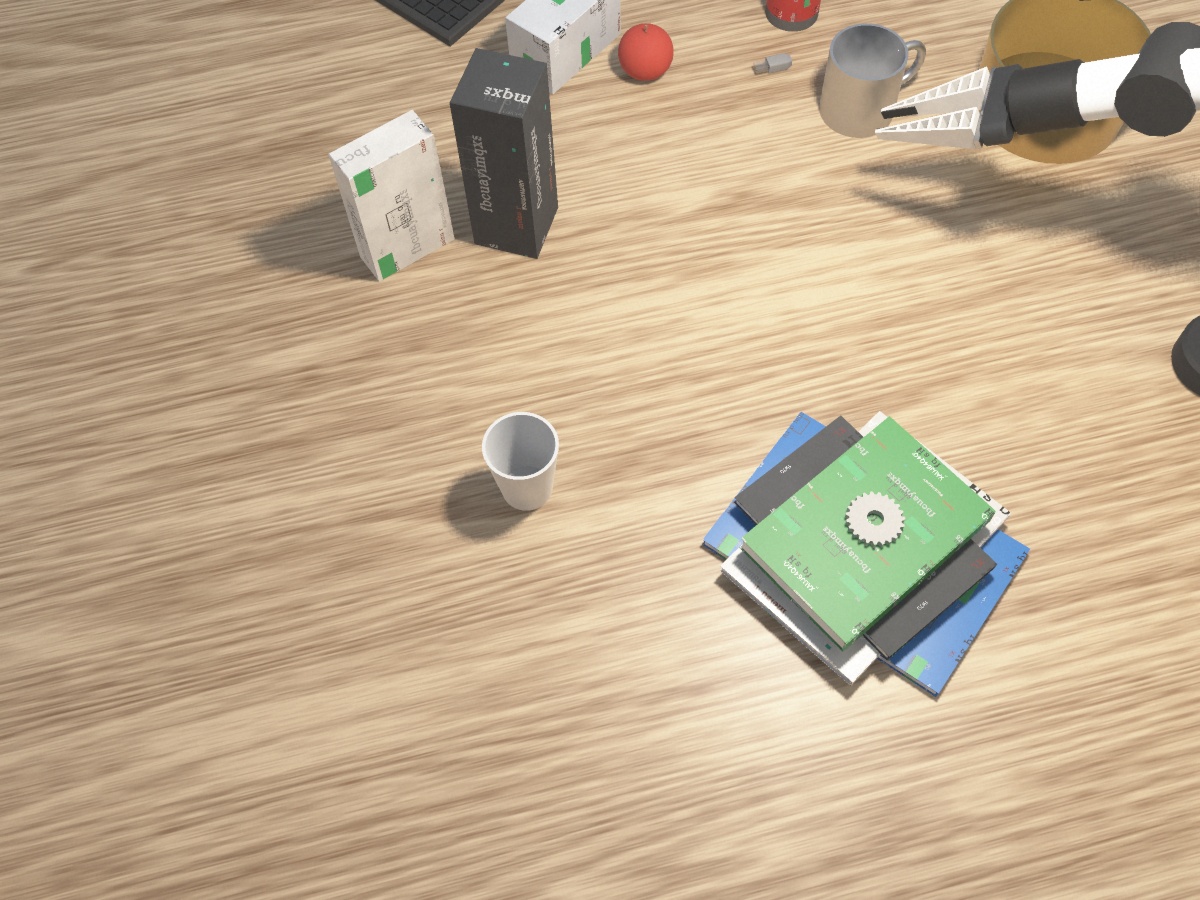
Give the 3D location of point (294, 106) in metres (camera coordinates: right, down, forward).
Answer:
(-0.348, -0.391, 1.442)

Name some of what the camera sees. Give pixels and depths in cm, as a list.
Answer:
- box [506, 151]: 119.4 cm
- mug [859, 96]: 134.7 cm

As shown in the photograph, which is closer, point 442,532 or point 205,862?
point 205,862

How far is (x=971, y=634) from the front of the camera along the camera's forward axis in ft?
3.66

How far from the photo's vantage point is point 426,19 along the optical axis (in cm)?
148.3

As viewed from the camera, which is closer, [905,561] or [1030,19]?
[905,561]

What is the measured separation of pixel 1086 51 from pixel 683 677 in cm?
86.3

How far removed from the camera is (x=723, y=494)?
3.932ft

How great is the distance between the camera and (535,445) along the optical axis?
3.876 feet

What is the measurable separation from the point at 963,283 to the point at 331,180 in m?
0.69

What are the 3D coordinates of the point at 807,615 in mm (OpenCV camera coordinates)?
(181, 144, 1103)

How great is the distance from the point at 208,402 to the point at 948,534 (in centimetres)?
72.0

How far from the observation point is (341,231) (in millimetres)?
1356

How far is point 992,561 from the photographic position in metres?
1.12

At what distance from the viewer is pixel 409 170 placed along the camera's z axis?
48.11 inches

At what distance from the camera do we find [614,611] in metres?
1.15

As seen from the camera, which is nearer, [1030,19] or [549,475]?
[549,475]

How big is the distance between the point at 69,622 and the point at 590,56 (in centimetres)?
82.9
